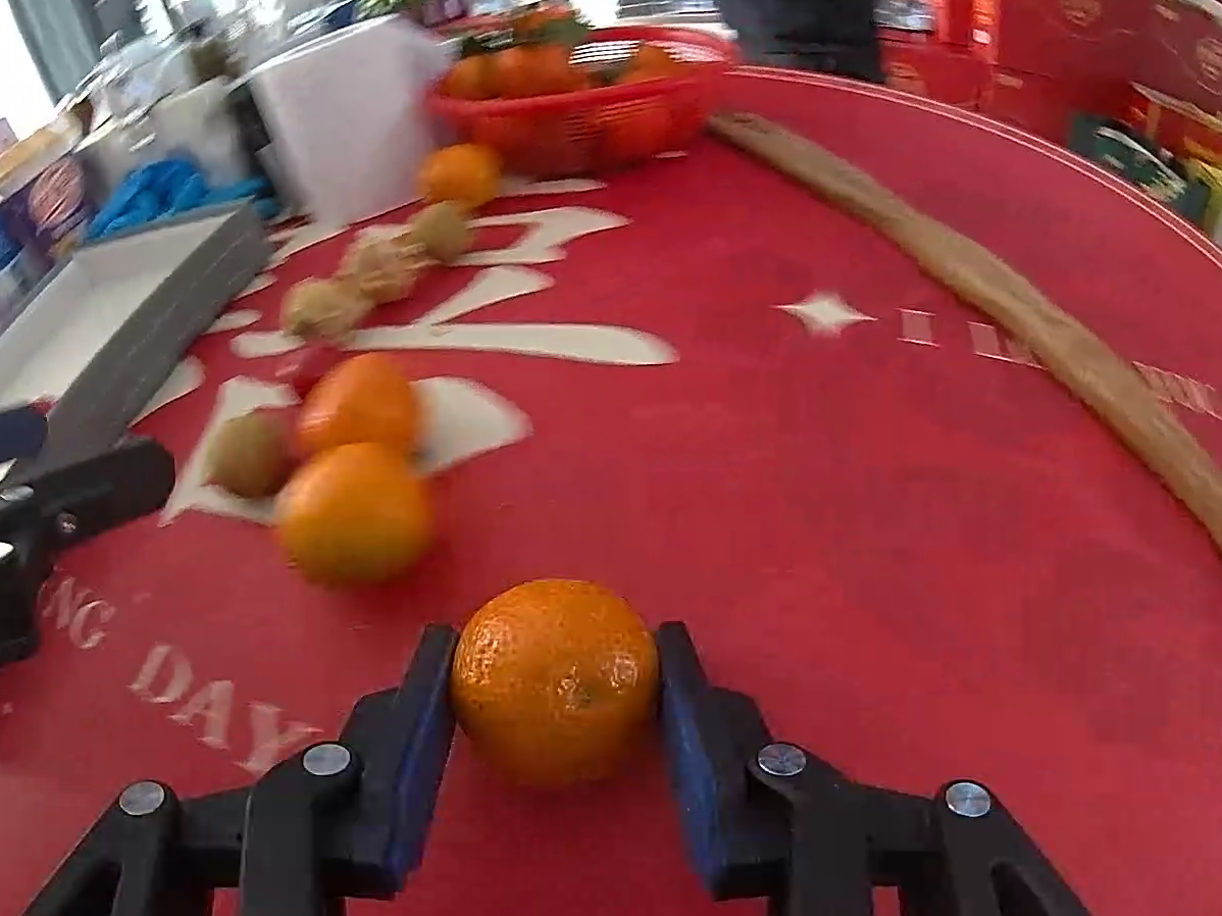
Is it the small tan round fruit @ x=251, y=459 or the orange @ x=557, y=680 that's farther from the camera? The small tan round fruit.
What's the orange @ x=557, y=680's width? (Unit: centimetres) 3.5 cm.
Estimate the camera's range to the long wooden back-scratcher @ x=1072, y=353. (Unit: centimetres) 14.8 cm.
